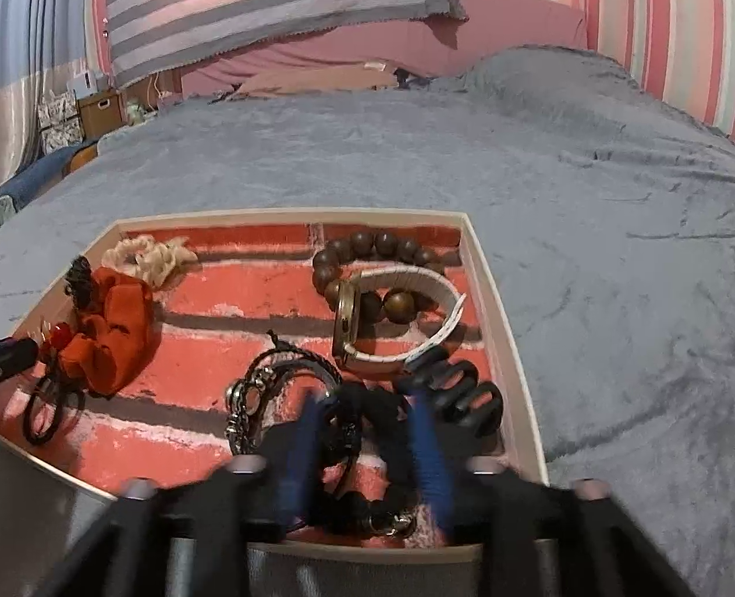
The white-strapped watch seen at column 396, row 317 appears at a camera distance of 8.8 inches.
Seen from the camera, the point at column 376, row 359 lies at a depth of 7.0 inches.
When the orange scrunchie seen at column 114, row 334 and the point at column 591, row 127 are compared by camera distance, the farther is the point at column 591, row 127.
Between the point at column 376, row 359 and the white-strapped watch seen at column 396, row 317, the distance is 2.0 inches.
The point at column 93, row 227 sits 14.7 inches from the camera.
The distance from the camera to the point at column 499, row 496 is 2.7 inches.
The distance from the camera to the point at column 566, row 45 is 46.9 inches.
